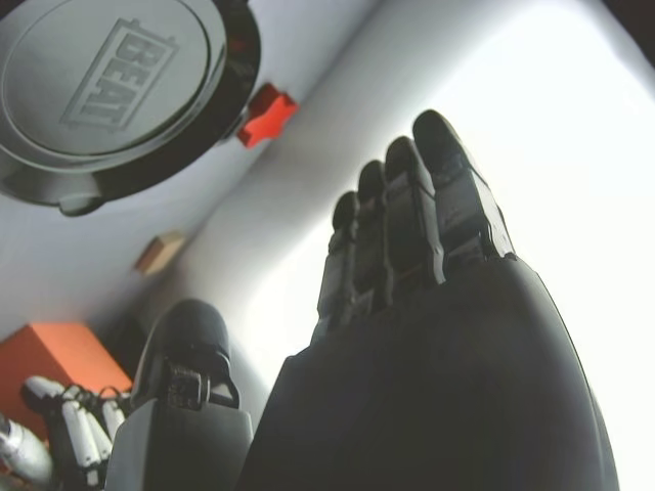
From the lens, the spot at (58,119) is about 17.3 centimeters away.
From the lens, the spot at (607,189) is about 31.9 centimeters away.
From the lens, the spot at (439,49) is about 31.6 centimeters away.
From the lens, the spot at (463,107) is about 32.9 centimeters away.
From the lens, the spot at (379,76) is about 33.7 centimeters away.
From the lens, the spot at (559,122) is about 31.2 centimeters away.
